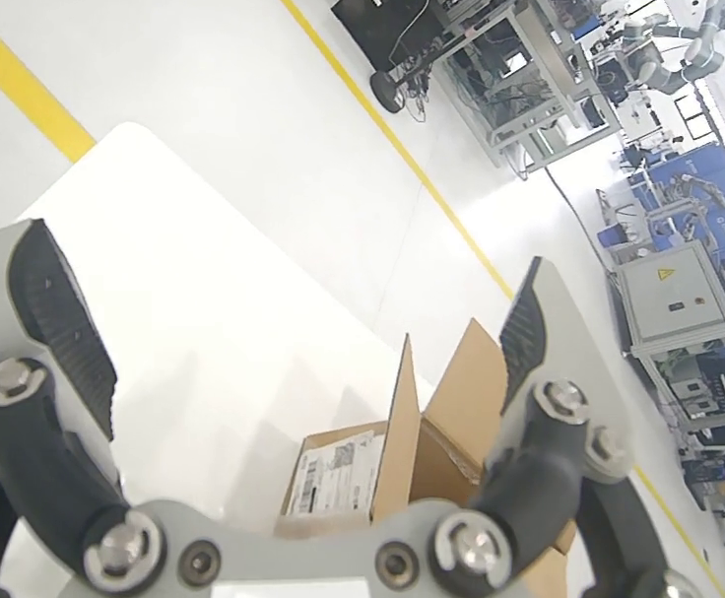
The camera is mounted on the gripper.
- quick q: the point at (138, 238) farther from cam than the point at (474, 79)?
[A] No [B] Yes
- [A] No
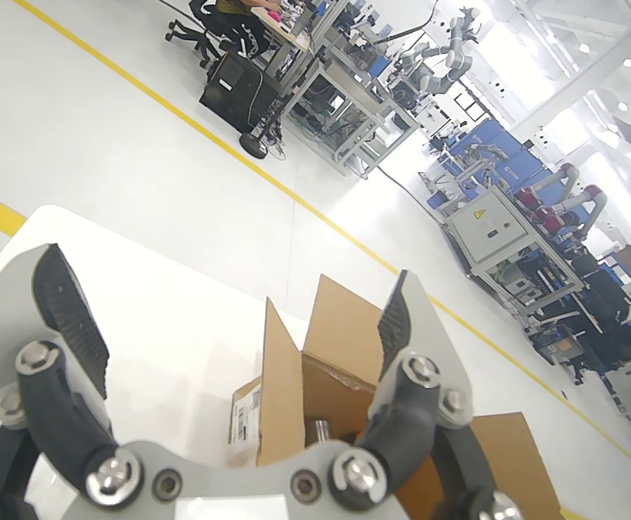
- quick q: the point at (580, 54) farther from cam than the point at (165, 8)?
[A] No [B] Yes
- [B] Yes
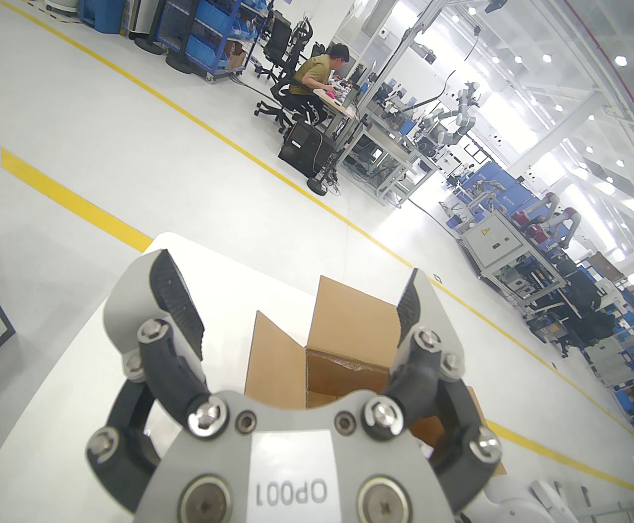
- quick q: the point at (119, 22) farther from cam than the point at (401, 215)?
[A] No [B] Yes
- [A] No
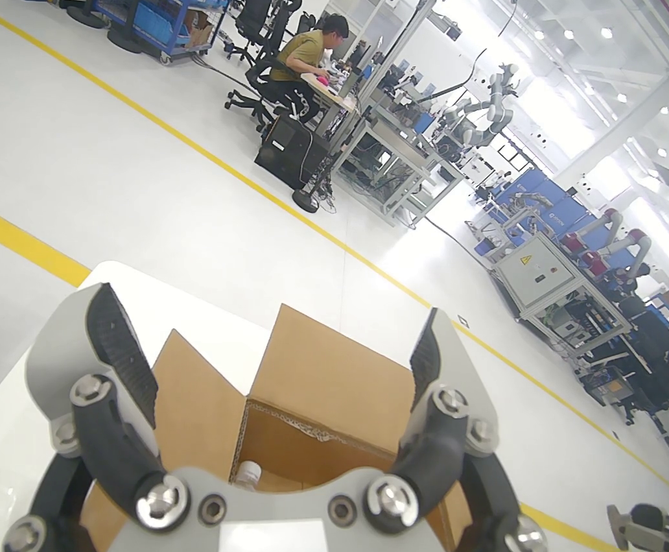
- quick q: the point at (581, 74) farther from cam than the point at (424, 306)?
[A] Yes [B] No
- [A] Yes
